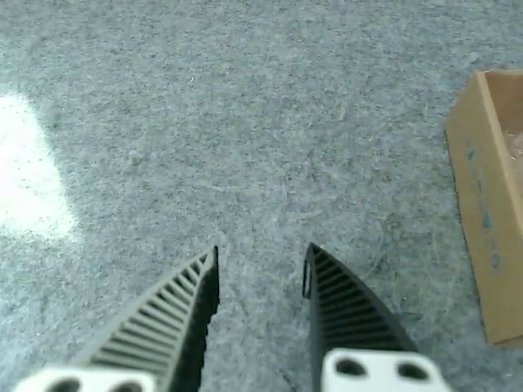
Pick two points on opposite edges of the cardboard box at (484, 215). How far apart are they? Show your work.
Physical span ≈ 13.2 cm
Opposite edges: (484, 72), (484, 326)
Apparent span = 326 - 72 = 254 px
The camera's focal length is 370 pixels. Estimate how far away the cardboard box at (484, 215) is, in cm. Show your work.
Depth = focal length * physical span / apparent span = 370 * 13.2 / 254 = 19.2 cm
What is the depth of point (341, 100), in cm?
24.9
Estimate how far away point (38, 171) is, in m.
0.24
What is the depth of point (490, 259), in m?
0.18
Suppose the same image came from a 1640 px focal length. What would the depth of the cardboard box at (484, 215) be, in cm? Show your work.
Depth = focal length * physical span / apparent span = 1640 * 13.2 / 254 = 85.2 cm
